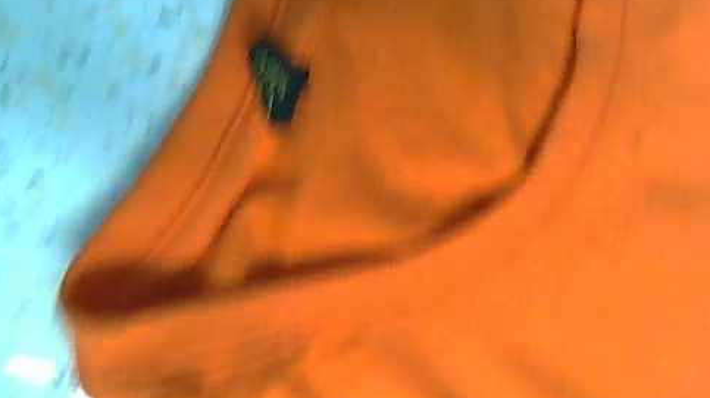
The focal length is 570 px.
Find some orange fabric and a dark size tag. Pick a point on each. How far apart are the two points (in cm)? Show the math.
Orange fabric: at (547, 219), depth ≈ 18.0 cm
Dark size tag: at (278, 78), depth ≈ 14.3 cm
Gap across the image ≈ 8.5 cm
Depth gap = 18.0 - 14.3 = 3.7 cm
Straight-line distance = √(gap across the image² + depth gap²) = √(8.5² + 3.7²) = 9.3 cm
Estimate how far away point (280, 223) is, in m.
0.154
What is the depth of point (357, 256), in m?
0.163
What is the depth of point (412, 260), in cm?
17.0
